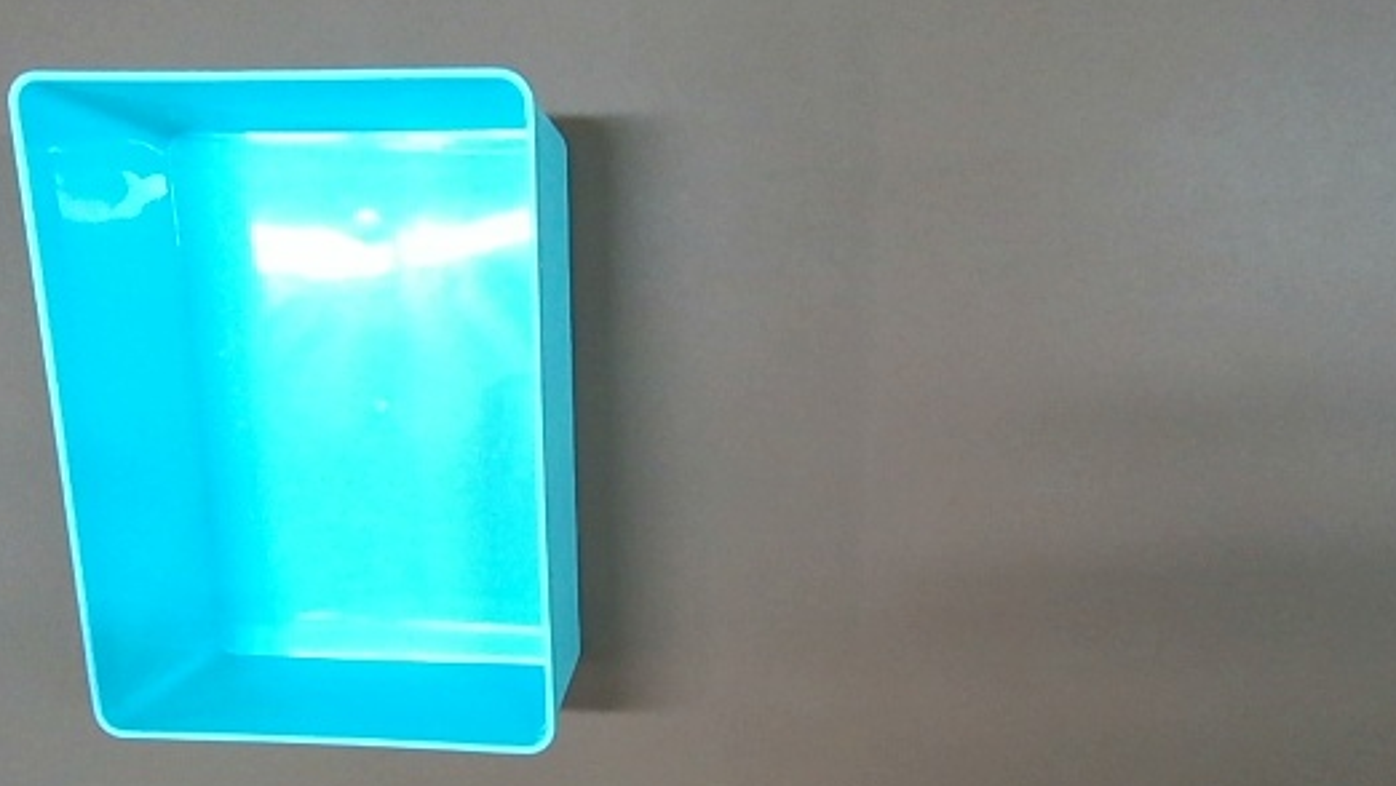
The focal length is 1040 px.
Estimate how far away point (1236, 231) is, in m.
0.540
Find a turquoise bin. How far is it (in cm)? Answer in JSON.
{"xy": [300, 271], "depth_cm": 57.2}
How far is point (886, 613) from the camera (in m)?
0.596
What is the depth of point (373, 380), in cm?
58.4
